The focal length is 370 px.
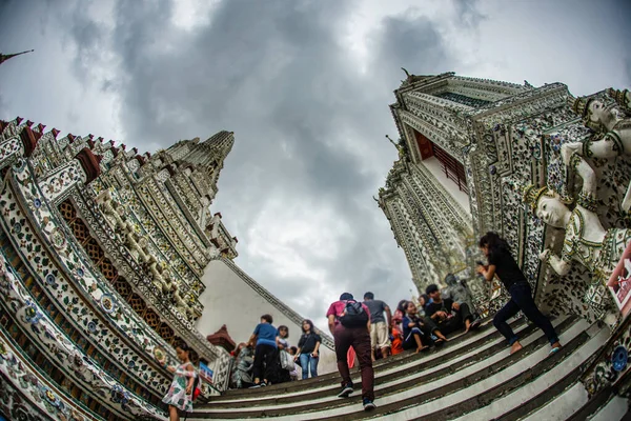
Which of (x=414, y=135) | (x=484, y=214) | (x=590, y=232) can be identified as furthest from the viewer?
(x=414, y=135)

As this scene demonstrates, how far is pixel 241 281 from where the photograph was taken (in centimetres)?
1059

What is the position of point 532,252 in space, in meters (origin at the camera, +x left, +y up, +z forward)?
(-2.48, -0.47, 4.23)

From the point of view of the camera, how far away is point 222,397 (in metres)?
5.34

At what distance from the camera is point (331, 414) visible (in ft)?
11.6

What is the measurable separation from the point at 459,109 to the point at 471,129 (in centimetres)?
385

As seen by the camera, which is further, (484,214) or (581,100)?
(484,214)

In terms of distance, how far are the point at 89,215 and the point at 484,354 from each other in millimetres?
6366

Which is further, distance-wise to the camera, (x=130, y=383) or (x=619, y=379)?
(x=130, y=383)

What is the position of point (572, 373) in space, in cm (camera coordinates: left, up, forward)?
(-182, -115, 263)

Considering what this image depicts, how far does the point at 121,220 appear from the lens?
904cm

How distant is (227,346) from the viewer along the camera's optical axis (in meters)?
7.09

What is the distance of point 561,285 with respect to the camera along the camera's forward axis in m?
3.77

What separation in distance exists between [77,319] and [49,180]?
226cm

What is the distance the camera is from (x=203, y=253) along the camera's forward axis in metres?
12.1

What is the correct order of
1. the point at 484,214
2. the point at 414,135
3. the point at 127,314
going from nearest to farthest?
the point at 127,314 → the point at 484,214 → the point at 414,135

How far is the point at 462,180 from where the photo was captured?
42.6 ft

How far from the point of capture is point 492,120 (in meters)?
5.85

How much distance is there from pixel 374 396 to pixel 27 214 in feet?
13.6

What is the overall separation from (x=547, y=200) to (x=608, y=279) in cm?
112

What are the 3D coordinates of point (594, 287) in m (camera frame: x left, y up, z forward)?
(-2.32, -0.64, 3.07)

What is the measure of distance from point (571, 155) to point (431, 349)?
258cm

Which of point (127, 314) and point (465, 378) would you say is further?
point (127, 314)
